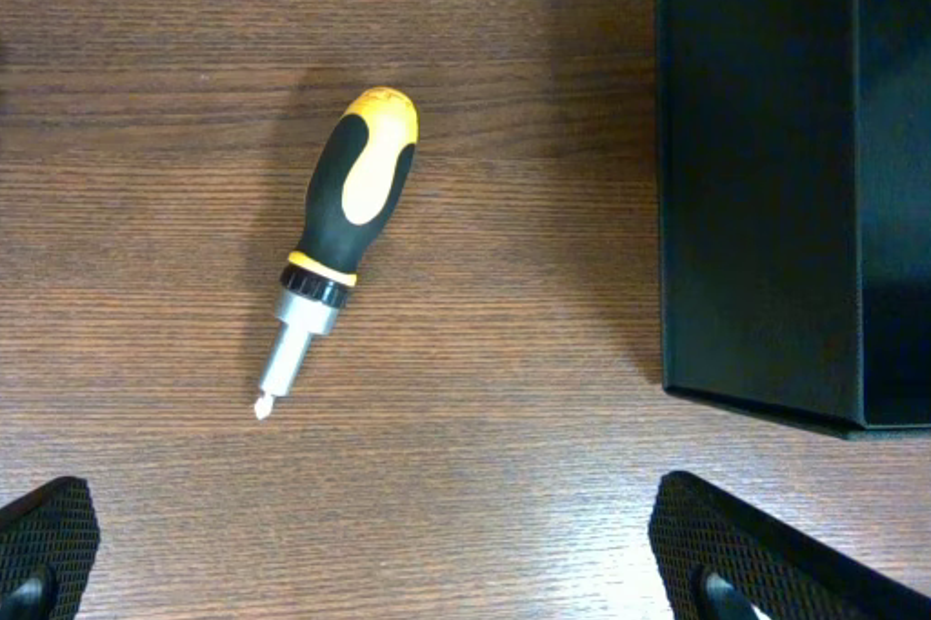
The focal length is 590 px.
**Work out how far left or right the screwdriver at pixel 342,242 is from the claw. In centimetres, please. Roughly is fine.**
1 to the left

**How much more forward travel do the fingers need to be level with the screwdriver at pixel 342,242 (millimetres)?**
109

